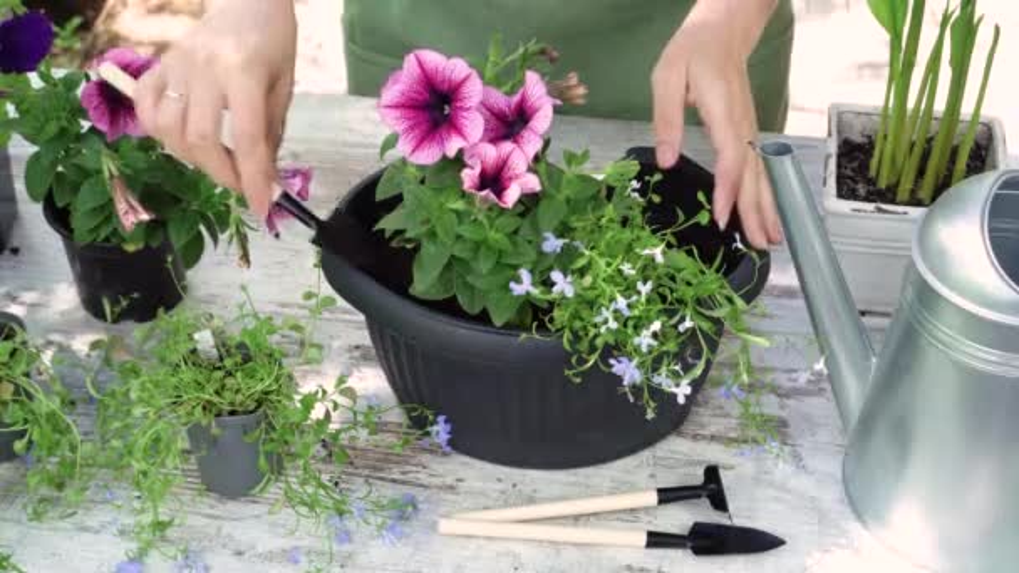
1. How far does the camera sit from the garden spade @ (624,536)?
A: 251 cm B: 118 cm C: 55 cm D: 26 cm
B
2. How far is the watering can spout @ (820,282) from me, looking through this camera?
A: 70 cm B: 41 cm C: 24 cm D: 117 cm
D
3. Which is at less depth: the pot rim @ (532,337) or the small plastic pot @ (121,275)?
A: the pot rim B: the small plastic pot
A
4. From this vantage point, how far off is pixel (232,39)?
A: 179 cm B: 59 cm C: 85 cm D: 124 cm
D
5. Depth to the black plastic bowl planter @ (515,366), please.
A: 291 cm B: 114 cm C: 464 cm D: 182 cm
B
